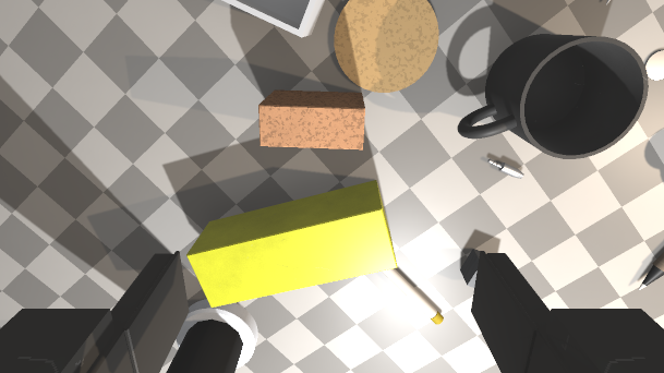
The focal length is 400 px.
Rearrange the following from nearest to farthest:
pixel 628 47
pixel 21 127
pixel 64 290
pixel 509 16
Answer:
pixel 628 47 < pixel 509 16 < pixel 21 127 < pixel 64 290

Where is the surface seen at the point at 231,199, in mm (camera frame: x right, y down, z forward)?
(-101, 12, 404)

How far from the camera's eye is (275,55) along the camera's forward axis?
351 millimetres

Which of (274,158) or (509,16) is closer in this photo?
(509,16)

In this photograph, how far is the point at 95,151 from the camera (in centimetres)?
39.0

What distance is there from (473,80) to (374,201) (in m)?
0.137

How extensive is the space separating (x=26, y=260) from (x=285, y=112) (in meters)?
0.362

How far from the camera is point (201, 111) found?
0.372 metres

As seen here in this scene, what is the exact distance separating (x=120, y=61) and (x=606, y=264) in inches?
20.10

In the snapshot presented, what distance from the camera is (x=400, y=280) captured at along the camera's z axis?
0.420 m

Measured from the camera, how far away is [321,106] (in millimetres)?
295

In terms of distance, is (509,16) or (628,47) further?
(509,16)

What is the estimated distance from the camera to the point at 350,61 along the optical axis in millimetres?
347

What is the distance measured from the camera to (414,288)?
0.430 metres

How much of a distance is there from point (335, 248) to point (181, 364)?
0.189m

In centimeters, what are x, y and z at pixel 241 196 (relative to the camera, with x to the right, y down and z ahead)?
(-9.1, 1.0, 40.3)

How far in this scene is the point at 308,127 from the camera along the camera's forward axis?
0.298 m
